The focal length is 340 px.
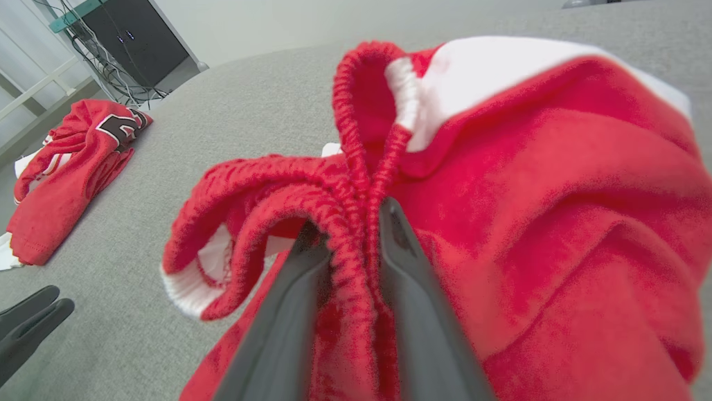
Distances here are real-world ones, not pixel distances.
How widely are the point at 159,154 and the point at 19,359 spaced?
8.89 inches

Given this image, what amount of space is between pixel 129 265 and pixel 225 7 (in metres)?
0.77

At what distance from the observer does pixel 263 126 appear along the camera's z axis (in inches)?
11.79

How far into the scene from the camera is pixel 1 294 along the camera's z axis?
0.972ft

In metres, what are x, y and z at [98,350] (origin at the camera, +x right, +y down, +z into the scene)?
(-0.151, 0.088, 0.200)

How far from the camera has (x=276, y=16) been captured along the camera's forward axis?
747 millimetres

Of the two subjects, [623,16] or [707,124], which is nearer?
[707,124]

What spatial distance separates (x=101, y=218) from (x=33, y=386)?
0.479 feet

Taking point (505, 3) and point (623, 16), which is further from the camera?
point (505, 3)

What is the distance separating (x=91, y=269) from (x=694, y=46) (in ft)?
1.38

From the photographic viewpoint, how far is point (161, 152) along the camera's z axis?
0.35m

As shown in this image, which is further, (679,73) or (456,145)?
(679,73)

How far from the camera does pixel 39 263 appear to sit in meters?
0.30

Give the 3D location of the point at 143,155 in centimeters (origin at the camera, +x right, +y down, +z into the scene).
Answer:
(-23.1, -4.9, 36.9)

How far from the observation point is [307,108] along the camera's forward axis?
0.957ft

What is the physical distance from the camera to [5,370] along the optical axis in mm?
166

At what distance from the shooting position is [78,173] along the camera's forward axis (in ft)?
1.10

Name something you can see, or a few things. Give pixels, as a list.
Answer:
- garment (575, 205)
